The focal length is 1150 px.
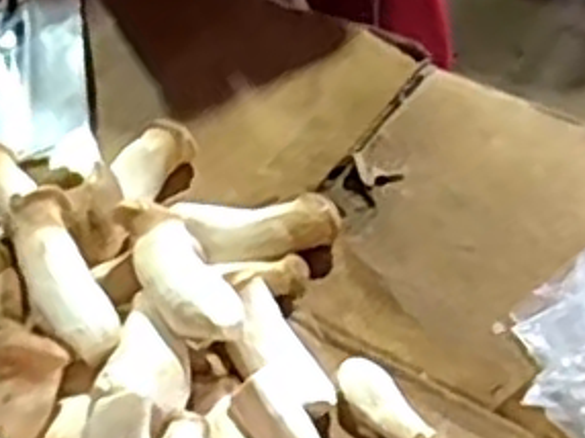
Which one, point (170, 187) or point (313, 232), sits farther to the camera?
point (170, 187)

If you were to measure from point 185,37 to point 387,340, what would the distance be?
34.1 cm

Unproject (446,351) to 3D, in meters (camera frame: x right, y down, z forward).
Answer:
(0.094, 0.080, 0.693)

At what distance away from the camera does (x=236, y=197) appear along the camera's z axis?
79.1 cm

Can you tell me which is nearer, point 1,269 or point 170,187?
point 1,269

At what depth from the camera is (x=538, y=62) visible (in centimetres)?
200.2

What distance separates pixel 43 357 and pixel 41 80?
33.1cm

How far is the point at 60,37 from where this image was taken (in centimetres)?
92.2

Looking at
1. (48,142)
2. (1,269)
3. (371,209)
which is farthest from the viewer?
(48,142)

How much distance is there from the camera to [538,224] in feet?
2.426

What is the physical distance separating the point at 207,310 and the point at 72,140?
25.9cm

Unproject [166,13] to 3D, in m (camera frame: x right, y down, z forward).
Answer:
(-0.101, -0.166, 0.943)

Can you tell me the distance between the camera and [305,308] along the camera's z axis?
0.728m

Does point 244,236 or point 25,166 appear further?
point 25,166

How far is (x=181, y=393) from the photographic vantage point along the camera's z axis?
64.0 centimetres

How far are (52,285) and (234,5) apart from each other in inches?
14.18

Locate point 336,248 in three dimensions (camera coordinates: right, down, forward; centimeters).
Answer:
(2.9, 2.0, 75.5)

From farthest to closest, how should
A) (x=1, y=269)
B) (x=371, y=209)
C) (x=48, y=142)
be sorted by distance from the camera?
(x=48, y=142) > (x=371, y=209) > (x=1, y=269)

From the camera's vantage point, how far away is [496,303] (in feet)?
2.314

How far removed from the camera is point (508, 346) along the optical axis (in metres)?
0.682

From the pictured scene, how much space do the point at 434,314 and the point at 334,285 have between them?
0.069 m

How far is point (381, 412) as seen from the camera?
2.155ft

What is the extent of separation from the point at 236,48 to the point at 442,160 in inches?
7.94
